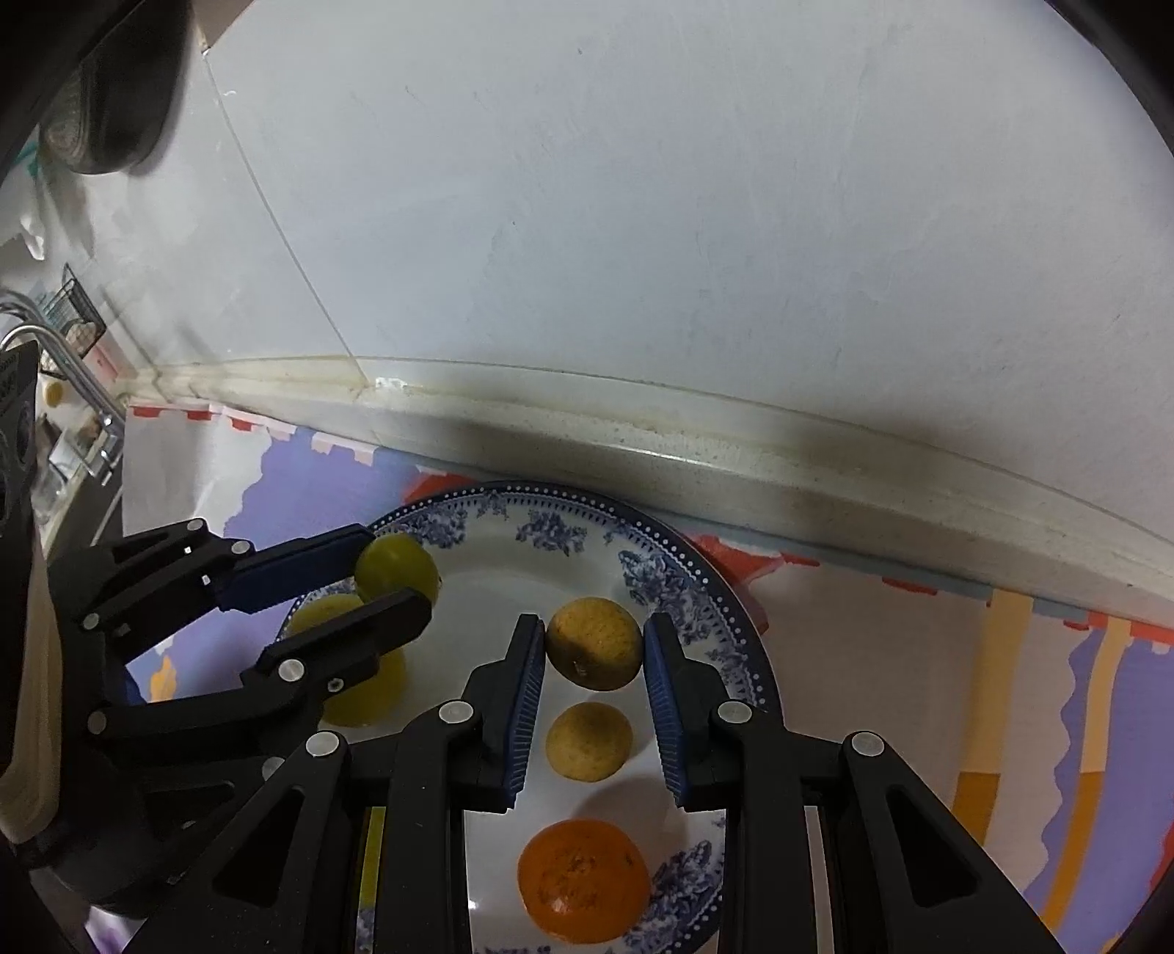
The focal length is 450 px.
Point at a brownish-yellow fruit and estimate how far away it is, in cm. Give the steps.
Position in the image: (593, 637)
Opposite edges: (593, 596), (593, 690)
Apparent size = 690 - 596 = 94 px
True size ≈ 2.5 cm
Depth = focal length · true size / apparent size = 450 · 2.5 / 94 = 12.0 cm
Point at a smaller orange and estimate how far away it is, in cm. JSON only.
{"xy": [585, 882], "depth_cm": 8.8}
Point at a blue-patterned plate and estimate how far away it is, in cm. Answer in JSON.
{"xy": [511, 548], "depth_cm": 18.5}
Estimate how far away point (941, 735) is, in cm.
11.6
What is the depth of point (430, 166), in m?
0.099
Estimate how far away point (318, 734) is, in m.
0.066
